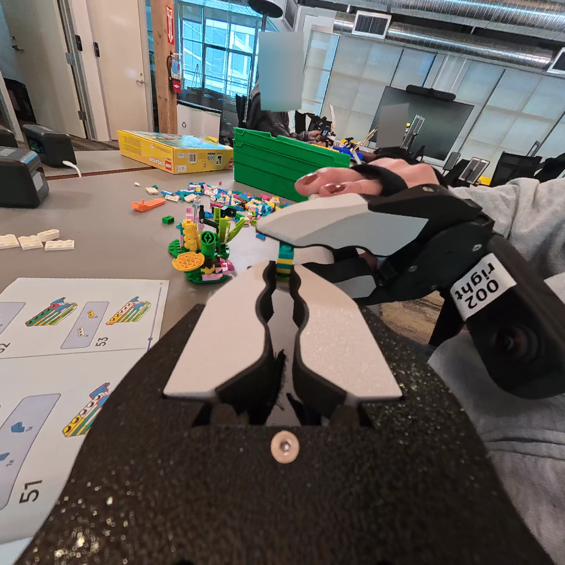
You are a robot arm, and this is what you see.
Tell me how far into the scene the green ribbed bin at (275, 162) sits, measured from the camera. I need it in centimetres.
60.7 centimetres
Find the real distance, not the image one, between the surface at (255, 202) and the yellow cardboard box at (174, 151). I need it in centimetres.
24.5 centimetres
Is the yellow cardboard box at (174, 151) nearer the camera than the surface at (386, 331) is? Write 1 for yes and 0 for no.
0
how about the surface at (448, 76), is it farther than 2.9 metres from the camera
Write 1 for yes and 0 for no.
1
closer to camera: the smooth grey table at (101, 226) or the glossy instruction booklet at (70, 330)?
the glossy instruction booklet
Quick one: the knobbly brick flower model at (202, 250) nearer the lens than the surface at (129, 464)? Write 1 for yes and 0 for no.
0
